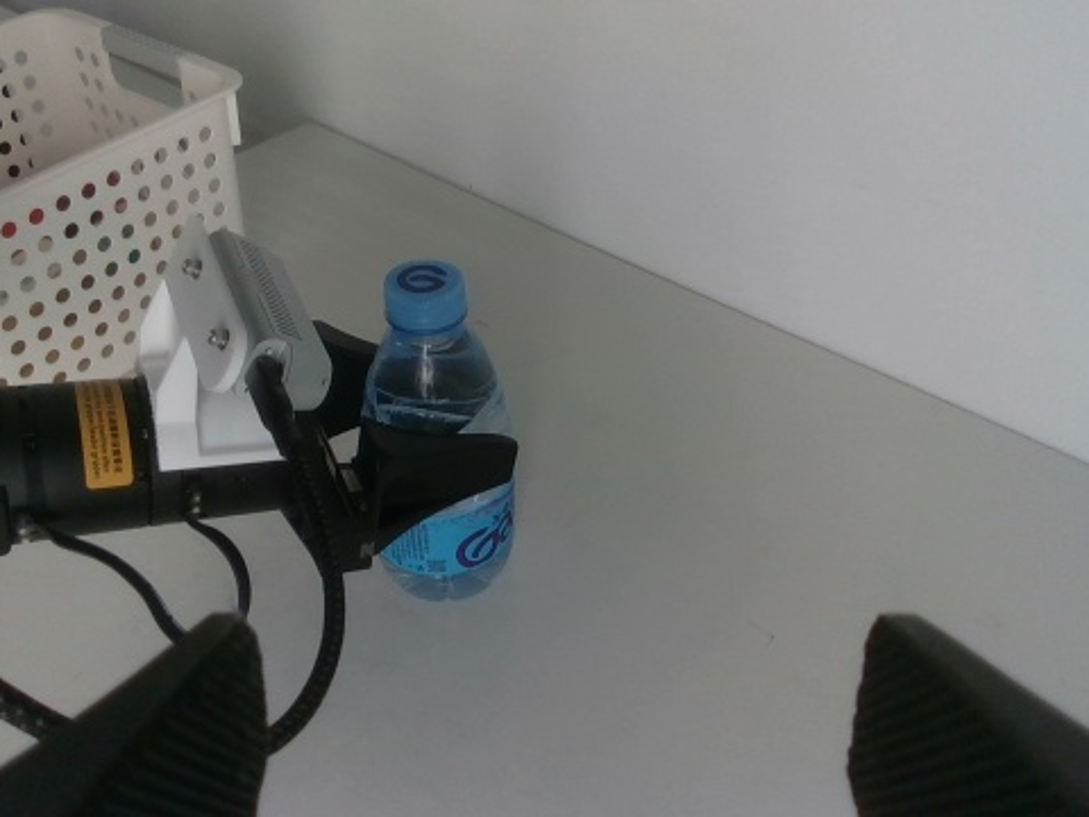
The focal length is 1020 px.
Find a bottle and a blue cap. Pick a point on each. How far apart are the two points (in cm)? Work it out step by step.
Bottle: at (432, 389), depth ≈ 41.6 cm
Blue cap: at (423, 282), depth ≈ 40.8 cm
Offset in the image plane ≈ 4.2 cm
Depth offset = 41.6 − 40.8 = 0.8 cm
Total distance = √(offset in the image plane² + depth offset²) = √(4.2² + 0.8²) = 4.3 cm
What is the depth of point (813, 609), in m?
0.49
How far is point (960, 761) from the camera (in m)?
0.09
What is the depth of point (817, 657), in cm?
47.5
